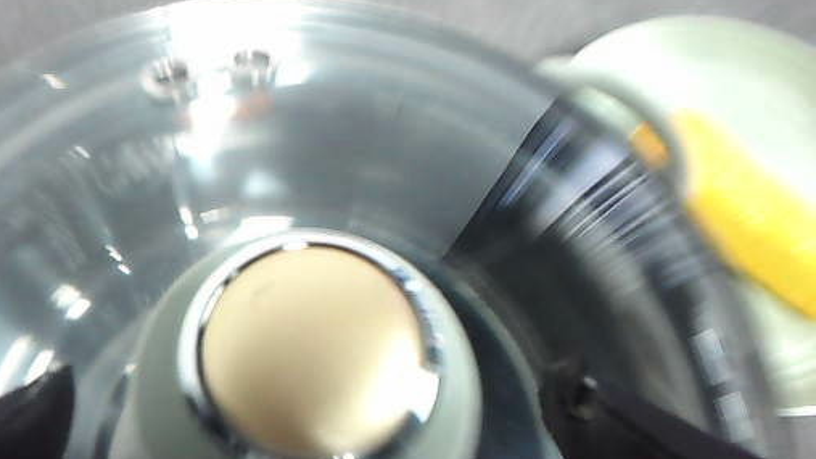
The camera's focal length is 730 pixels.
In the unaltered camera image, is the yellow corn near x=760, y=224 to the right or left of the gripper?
Right

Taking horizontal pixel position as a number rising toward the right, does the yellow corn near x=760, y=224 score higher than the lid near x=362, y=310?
Yes

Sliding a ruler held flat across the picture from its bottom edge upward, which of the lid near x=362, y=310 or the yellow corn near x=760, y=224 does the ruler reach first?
The lid

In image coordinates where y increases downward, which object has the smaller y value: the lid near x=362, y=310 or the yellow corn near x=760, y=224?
The yellow corn

